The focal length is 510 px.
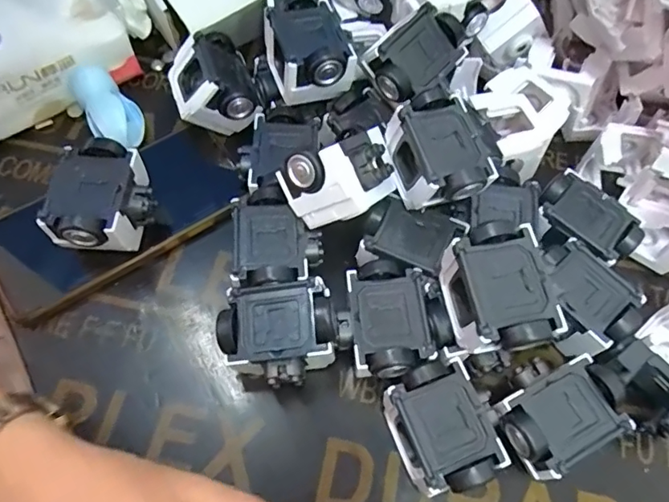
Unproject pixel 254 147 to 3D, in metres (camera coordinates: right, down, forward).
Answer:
(-0.051, -0.066, 0.326)

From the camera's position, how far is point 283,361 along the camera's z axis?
269 mm

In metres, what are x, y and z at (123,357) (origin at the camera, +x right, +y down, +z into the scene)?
(-0.125, 0.063, 0.303)

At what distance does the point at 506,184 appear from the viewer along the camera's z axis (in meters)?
0.322

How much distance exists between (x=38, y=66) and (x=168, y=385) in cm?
22.8

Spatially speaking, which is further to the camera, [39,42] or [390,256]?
[39,42]

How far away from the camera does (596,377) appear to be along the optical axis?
268 mm

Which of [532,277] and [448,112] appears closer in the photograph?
[532,277]

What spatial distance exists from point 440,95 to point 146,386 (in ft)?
0.779

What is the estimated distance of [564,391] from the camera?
0.863 ft

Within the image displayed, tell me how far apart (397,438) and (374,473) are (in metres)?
0.024

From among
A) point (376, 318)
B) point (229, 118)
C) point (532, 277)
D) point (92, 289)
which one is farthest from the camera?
point (229, 118)

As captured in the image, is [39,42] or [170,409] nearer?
[170,409]

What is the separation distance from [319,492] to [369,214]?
15.5 centimetres

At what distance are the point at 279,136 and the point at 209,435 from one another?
0.185 meters

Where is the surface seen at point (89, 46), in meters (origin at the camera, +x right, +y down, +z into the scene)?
(-0.166, -0.139, 0.352)

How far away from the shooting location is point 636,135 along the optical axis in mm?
346

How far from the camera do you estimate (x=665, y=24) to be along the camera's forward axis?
0.312 m

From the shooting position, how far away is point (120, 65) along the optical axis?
0.375m

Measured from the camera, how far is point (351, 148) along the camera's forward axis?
280 millimetres

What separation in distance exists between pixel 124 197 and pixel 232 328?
100mm

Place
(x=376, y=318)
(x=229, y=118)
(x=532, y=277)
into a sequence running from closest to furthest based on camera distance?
(x=532, y=277)
(x=376, y=318)
(x=229, y=118)

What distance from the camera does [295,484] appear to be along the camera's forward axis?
27.5 centimetres
